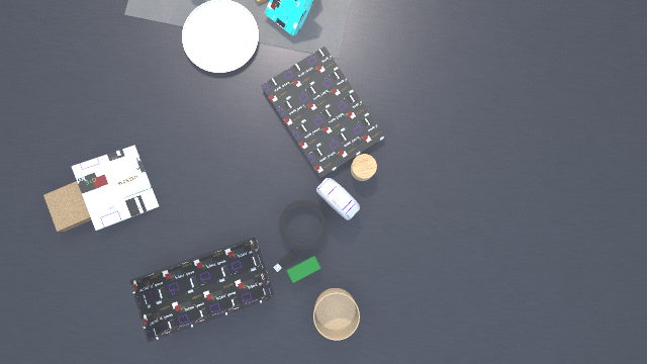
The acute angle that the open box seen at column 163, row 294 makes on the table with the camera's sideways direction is 19°.
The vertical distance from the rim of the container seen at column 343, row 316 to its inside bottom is 64 mm.
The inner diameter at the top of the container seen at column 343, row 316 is 78 mm.
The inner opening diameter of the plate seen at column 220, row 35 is 150 mm.
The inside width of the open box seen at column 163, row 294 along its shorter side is 106 mm.
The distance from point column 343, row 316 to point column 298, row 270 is 125 mm.
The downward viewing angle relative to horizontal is 84°.
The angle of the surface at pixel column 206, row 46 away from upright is 90°.
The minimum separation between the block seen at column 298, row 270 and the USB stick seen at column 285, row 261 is 7 mm.
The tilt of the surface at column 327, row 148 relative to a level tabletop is 0°.
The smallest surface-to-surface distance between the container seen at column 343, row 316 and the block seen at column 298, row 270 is 43 mm.
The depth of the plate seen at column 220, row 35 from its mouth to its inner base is 8 mm.
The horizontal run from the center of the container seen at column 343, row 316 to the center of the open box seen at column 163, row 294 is 246 mm.
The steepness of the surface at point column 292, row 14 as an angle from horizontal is 45°.
